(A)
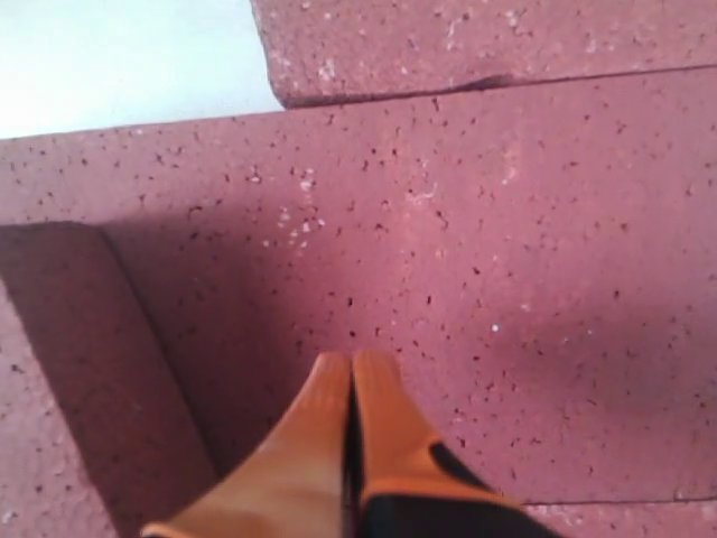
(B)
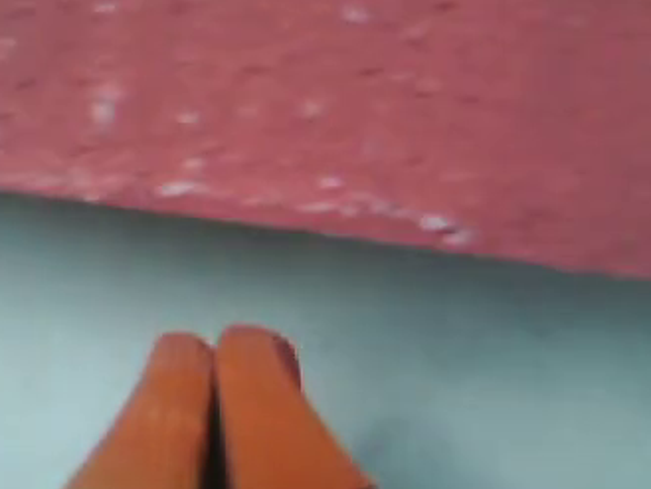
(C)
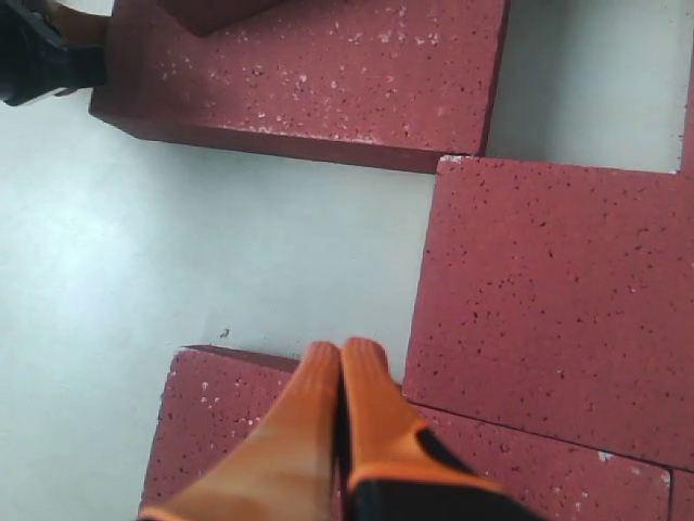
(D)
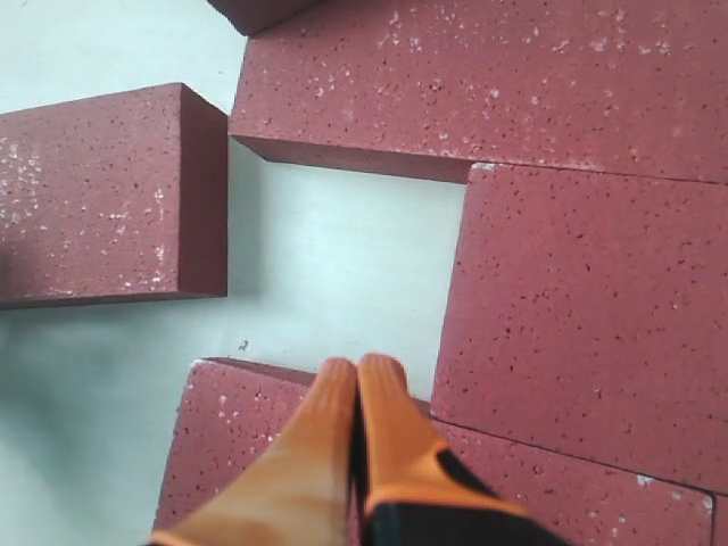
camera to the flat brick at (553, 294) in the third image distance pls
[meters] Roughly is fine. I'd say 0.24 metres.
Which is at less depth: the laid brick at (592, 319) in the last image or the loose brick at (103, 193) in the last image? The laid brick, by the look of it.
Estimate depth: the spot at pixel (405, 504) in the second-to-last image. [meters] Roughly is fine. Roughly 0.06 metres from the viewpoint.
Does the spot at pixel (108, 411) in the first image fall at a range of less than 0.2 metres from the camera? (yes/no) yes
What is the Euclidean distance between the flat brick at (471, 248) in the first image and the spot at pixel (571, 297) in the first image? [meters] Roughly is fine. 0.03 metres or so.
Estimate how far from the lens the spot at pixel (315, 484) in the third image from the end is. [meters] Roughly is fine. The depth is 0.09 metres.
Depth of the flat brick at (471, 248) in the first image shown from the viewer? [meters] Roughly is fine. Depth: 0.16 metres.
